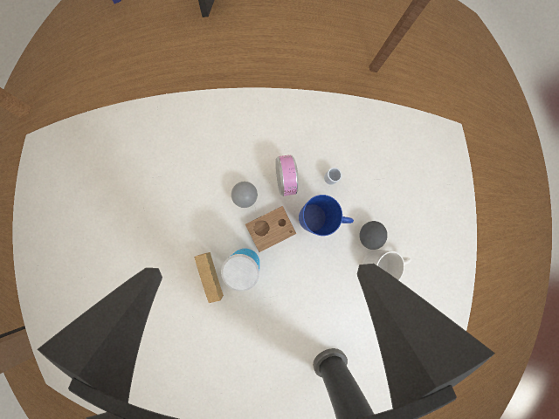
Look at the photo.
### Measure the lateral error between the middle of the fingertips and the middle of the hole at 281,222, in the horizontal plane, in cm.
5.8

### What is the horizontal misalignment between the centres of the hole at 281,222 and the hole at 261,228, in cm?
4.5

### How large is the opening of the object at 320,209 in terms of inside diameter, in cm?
7.5

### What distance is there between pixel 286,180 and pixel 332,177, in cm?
14.4

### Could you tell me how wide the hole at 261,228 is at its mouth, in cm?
3.4

